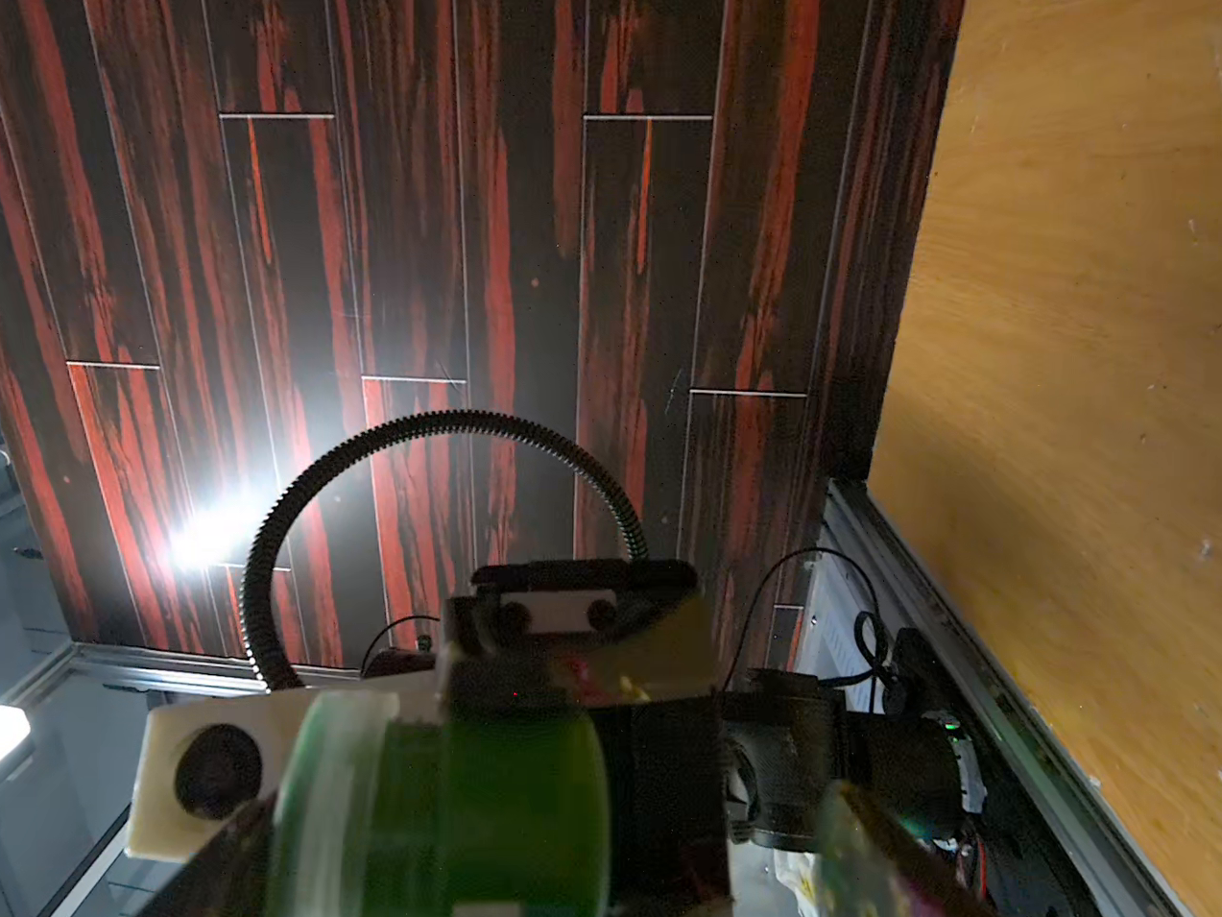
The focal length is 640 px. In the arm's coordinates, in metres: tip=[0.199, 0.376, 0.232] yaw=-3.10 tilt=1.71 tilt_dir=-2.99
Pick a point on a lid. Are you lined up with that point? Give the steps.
Lid: pixel (323, 822)
Going straight down, the gripper lands: right of the image
Gap right in the image ≈ -0.014 m
Gap up in the image ≈ -0.017 m
Image right, in the arm's axes = (cos(yaw), sin(yaw)) = (cos(-3.10), sin(-3.10)) = (-0.999, -0.042)
Image up, in the arm's axes = (-sin(yaw), cos(yaw)) = (0.042, -0.999)
Move = gap right · image right + gap up · image up = -0.014 · (-0.999, -0.042) + (-0.017) · (0.042, -0.999) = (0.013, 0.018) m
Goal = tip + move = (0.199, 0.376) + (0.013, 0.018) = (0.212, 0.394) m
Distance to move = √(0.013² + 0.018²) = 0.022 m
Lined up (within 0.02 m)? 0.022 ≥ 0.02, so no
